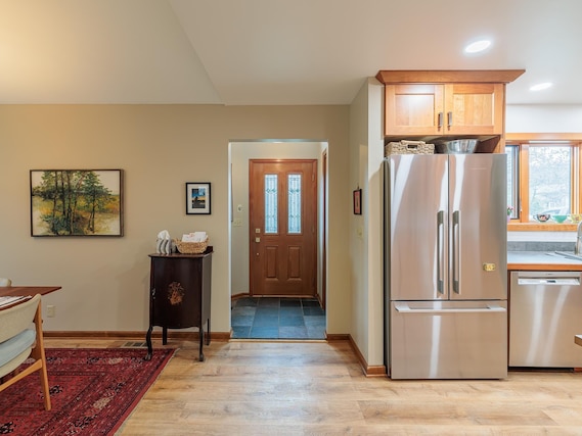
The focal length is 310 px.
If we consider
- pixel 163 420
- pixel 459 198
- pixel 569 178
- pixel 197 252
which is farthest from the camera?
pixel 569 178

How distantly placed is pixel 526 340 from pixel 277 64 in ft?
9.69

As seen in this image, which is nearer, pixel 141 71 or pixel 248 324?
pixel 141 71

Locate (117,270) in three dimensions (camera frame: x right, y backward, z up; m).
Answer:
(-1.84, -3.19, -0.55)

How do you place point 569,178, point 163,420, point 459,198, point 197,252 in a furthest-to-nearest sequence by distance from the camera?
point 569,178 > point 197,252 > point 459,198 > point 163,420

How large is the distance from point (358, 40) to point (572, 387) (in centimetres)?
299

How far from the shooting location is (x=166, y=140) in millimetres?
3193

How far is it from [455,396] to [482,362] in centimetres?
40

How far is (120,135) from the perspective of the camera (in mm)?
3163

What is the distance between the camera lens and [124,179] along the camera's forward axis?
317 centimetres

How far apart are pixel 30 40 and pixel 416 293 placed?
11.3ft

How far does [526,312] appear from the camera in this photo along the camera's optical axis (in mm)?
2588

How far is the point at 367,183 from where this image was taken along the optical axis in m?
2.61

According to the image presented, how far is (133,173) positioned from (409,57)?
2.75 meters

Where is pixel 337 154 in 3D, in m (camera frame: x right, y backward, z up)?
(0.47, -3.24, 0.66)

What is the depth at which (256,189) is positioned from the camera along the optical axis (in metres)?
4.80

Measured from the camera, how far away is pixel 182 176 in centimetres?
320

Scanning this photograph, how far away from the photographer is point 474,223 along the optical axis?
97.2 inches

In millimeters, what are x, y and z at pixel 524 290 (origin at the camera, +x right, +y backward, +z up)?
(1873, -2581, -584)

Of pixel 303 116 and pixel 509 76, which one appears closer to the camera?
pixel 509 76

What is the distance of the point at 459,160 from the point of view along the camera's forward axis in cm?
243

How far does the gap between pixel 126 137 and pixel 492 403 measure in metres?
3.91

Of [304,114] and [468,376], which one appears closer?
[468,376]
